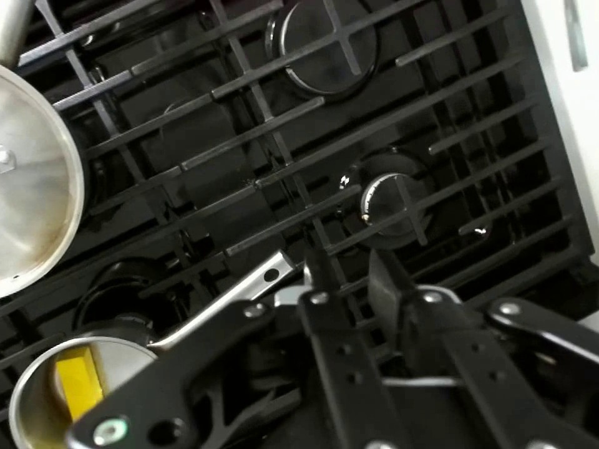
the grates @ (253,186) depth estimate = 0.479 m
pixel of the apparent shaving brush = not in the image
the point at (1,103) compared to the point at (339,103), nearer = the point at (1,103)
